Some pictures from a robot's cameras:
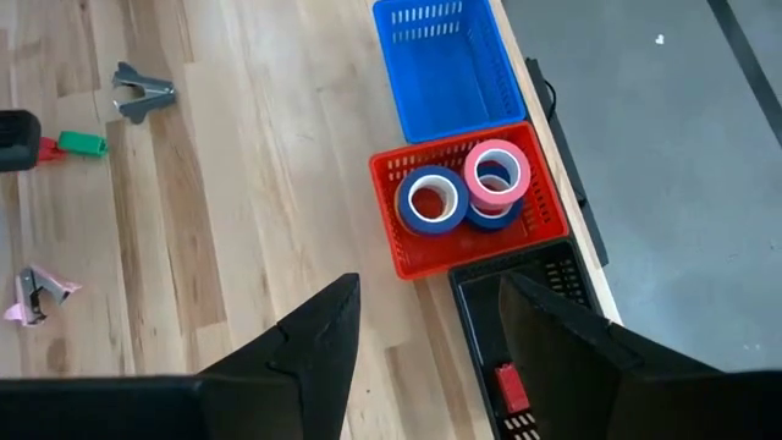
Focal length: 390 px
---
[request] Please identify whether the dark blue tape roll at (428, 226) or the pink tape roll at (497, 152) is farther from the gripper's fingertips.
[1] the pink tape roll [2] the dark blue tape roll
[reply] 1
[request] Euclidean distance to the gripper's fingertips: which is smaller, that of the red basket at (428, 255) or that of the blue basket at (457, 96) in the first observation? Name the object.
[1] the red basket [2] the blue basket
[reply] 1
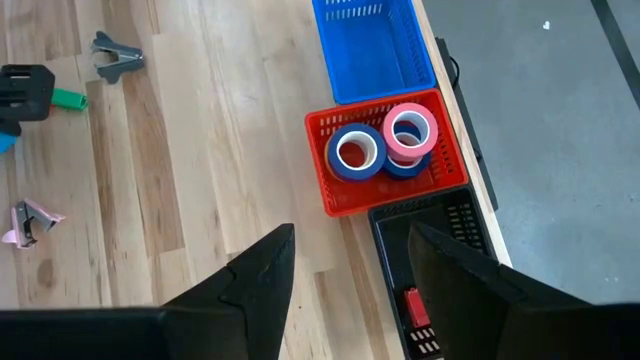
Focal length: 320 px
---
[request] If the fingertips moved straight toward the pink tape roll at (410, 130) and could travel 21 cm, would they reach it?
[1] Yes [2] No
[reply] 2
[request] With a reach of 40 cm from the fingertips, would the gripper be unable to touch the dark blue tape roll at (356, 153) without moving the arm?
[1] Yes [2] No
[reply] 2
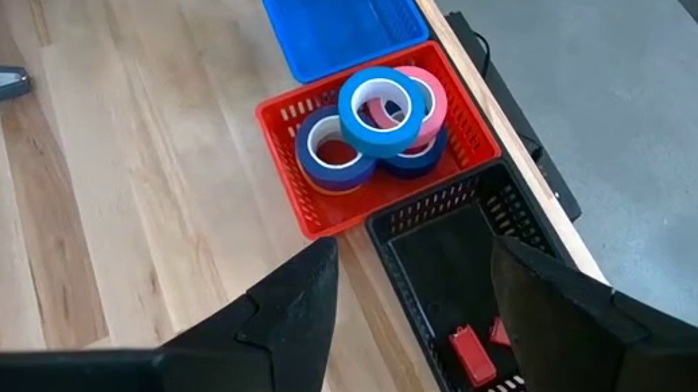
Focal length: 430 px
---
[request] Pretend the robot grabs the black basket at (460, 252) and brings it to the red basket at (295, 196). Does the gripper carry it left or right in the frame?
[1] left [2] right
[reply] 1
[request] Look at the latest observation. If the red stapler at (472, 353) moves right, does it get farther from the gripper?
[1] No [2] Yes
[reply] 2
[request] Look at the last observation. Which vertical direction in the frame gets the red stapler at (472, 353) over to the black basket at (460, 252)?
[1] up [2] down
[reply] 1
